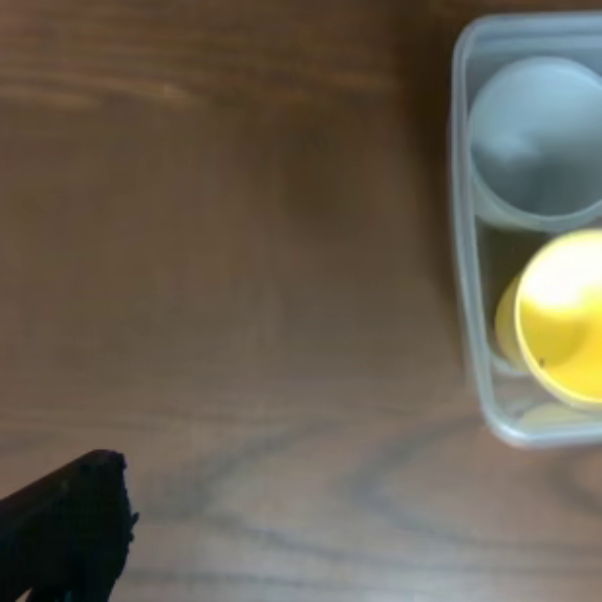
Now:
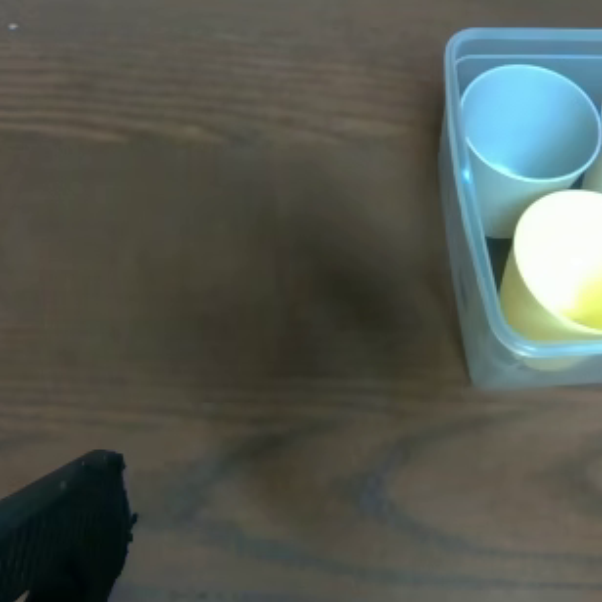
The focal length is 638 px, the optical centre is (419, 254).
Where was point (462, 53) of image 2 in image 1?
[475, 45]
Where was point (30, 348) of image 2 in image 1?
[29, 352]
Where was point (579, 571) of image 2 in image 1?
[556, 559]
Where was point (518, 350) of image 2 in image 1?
[511, 430]
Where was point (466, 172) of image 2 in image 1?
[467, 214]
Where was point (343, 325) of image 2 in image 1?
[340, 323]
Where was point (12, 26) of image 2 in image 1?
out of view
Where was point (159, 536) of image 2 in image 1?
[174, 531]
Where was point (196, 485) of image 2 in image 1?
[204, 485]
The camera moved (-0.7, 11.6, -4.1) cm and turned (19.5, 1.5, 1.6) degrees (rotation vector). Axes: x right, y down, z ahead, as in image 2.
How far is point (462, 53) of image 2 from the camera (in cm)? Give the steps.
Same point in image 1: (475, 45)
Lens distortion: small
Without the rotation = (475, 45) rotated by (-19.5, -1.5, -1.6) degrees = (453, 268)
Parallax in y = 268 − 53 = 215 px
Pixels from centre = 268 − 254 = 14 px
Depth = (focal length × move down − pixels from centre × move ahead) / parallax = (638 × 11.6 − 14 × (-4.1)) / 215 = (7400.8 − (-57.4)) / 215 = 7458.2 / 215 = 34.7 cm
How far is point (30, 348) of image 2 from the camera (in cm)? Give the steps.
Same point in image 1: (29, 352)
Lens distortion: small
Without the rotation = (29, 352) rotated by (-19.5, -1.5, -1.6) degrees = (-39, 614)
Parallax in y = 614 − 348 = 266 px
Pixels from centre = 614 − 254 = 360 px
Depth = (focal length × move down − pixels from centre × move ahead) / parallax = (638 × 11.6 − 360 × (-4.1)) / 266 = (7400.8 − (-1476)) / 266 = 8876.8 / 266 = 33.4 cm
